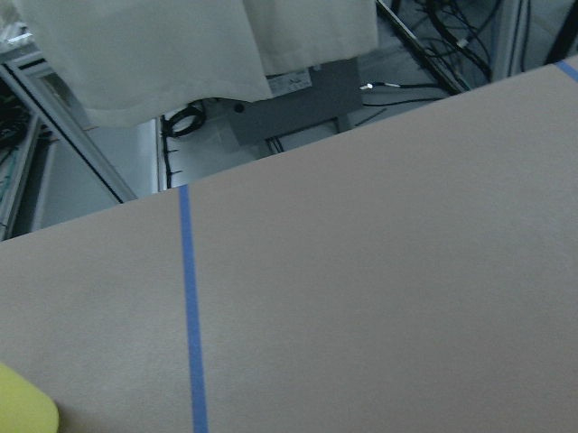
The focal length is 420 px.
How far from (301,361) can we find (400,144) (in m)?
0.215

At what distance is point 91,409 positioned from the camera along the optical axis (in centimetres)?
30.6

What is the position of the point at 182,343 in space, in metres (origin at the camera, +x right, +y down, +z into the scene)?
(-0.081, 0.096, 0.320)

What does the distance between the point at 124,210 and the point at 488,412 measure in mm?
356

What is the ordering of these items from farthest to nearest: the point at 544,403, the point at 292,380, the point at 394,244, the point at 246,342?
the point at 394,244 > the point at 246,342 > the point at 292,380 > the point at 544,403

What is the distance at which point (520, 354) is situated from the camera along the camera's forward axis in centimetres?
26.0

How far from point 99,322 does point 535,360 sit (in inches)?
12.70

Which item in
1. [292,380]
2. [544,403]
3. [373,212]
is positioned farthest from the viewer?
[373,212]

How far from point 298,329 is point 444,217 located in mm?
144

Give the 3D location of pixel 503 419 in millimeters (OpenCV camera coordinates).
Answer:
(124, 117, 242)

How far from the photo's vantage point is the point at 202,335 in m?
0.320

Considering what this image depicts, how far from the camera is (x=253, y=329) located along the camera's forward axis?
0.313 meters

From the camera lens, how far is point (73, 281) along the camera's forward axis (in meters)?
0.383

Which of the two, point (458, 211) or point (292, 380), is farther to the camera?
point (458, 211)

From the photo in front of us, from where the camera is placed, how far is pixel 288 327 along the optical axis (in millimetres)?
307

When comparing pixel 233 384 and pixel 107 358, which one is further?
pixel 107 358

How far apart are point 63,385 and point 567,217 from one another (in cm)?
40.0

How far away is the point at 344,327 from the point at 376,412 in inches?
2.33

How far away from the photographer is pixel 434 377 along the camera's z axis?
10.40 inches

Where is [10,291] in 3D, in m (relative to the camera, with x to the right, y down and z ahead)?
(-0.262, 0.069, 0.392)

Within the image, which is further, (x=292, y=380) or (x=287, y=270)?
(x=287, y=270)

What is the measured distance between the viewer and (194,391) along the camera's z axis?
29.5cm

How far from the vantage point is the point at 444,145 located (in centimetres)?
37.4
